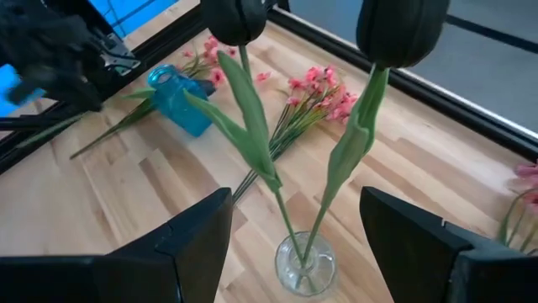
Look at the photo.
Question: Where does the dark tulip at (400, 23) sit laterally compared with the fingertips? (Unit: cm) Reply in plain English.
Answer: Best guess: 3.4 cm to the right.

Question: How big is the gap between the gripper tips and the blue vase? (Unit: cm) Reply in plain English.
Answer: I estimate 35.9 cm.

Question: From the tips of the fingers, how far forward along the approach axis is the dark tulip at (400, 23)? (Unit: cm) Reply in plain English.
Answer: 1.1 cm or so.

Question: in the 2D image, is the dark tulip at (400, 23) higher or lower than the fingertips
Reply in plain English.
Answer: In the 2D image, the dark tulip at (400, 23) appears higher than the fingertips.

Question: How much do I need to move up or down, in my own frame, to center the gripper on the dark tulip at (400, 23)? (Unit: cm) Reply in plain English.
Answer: Jog 6.4 cm up.

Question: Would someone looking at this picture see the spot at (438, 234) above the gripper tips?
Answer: No.

